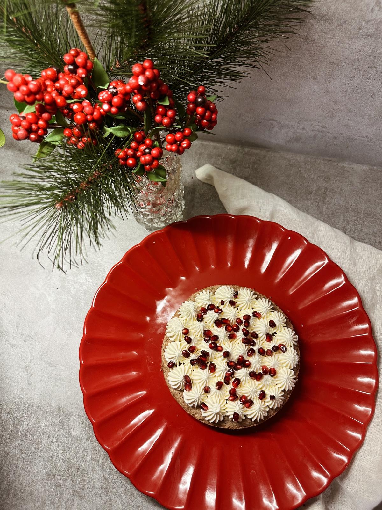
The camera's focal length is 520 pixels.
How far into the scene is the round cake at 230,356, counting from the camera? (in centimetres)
60.0
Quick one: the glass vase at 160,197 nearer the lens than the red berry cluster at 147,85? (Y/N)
N.
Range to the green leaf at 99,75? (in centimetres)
46.4
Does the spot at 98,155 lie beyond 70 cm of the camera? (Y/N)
N.
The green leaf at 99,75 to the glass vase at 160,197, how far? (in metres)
0.182
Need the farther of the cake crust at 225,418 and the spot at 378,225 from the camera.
spot at 378,225
